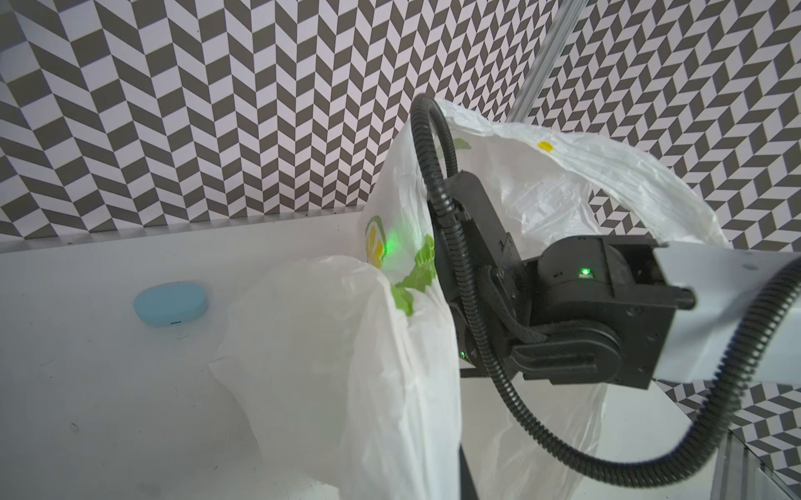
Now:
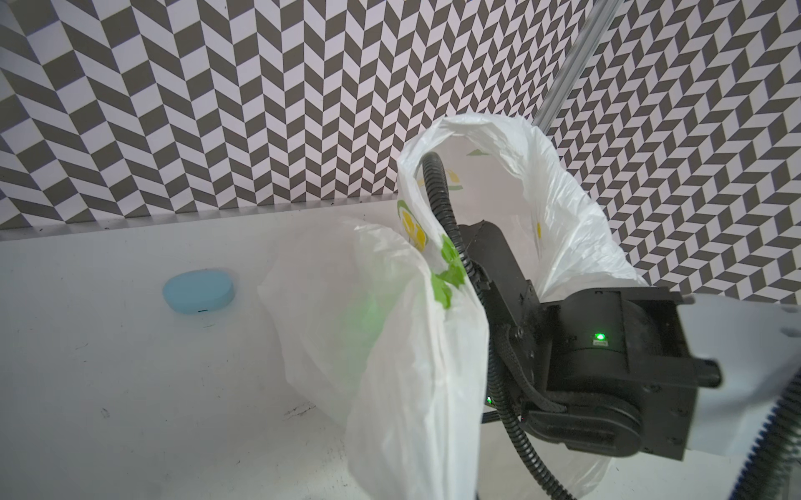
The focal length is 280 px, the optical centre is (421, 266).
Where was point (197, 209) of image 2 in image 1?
[167, 223]
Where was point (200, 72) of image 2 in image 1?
[172, 91]
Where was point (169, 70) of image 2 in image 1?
[140, 88]
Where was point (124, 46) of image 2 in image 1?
[93, 66]
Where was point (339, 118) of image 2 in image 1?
[312, 133]
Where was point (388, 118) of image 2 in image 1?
[360, 133]
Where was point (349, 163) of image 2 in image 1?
[323, 176]
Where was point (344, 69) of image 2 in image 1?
[315, 88]
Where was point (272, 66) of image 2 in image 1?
[244, 85]
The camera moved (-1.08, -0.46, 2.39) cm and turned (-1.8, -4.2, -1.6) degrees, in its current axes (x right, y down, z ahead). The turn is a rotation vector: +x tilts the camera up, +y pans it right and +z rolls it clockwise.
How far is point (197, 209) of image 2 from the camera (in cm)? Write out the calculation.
Match in image 1: (167, 223)
Lens distortion: small
With the camera's turn undone = (167, 223) rotated by (1.8, 4.2, 1.6) degrees = (202, 210)
Shift in x = 202 − 197 = 5 px, too small to triangulate
Depth ≈ 39.9 cm
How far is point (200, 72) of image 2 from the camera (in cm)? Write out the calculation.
Match in image 1: (172, 91)
Lens distortion: small, but non-square pixels can throw off triangulation
Depth ≈ 30.4 cm
